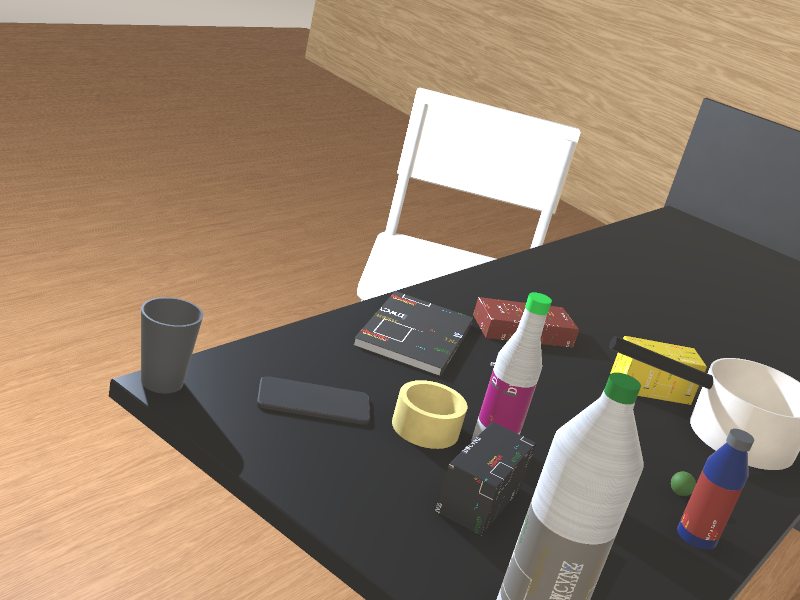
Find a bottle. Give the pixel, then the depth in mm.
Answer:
[516,371], 1250 mm

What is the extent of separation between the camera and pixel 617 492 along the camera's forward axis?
0.900m

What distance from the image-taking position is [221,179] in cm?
396.6

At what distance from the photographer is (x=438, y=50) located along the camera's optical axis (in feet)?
17.570

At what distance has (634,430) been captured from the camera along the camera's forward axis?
2.964 ft

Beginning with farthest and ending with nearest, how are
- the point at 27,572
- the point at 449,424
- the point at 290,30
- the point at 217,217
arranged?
the point at 290,30 → the point at 217,217 → the point at 27,572 → the point at 449,424

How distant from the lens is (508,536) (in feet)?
3.810

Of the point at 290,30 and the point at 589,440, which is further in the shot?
the point at 290,30

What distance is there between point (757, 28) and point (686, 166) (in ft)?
5.525

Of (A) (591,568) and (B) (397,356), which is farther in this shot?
(B) (397,356)

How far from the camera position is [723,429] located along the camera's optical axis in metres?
1.451

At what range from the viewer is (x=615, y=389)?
888 mm

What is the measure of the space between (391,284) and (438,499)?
1148mm

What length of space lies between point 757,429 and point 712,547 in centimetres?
25.9

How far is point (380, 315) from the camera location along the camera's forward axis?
1.584 metres

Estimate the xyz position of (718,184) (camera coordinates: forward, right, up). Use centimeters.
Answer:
(253.1, 83.1, 30.1)

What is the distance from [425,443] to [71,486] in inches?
43.55

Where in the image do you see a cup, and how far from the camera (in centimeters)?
(167, 342), 122.3 centimeters

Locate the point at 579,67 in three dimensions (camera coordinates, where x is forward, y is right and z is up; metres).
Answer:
(4.627, 0.856, 1.108)
